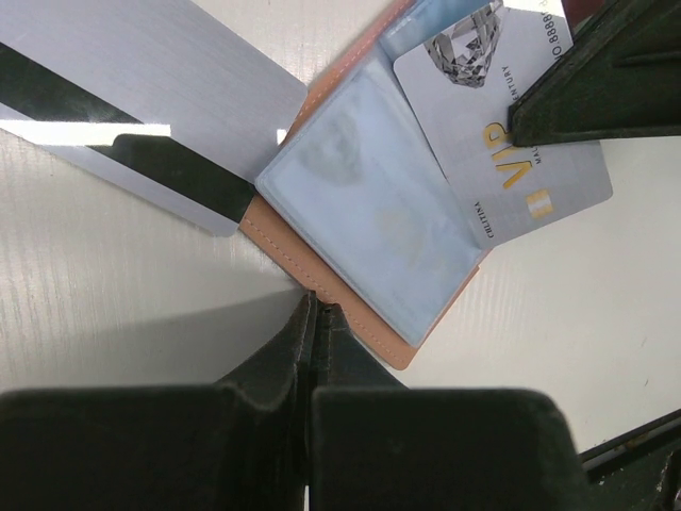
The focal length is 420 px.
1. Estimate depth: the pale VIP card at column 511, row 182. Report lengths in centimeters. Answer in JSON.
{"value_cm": 16.1}
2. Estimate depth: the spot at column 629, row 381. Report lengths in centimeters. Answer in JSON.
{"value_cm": 27.6}
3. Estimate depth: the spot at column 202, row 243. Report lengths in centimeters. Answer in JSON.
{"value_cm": 12.9}
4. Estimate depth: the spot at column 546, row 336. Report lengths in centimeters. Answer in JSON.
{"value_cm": 22.2}
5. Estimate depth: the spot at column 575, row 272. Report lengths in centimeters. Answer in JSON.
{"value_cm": 22.2}
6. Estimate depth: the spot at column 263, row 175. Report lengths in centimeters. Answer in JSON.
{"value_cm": 12.6}
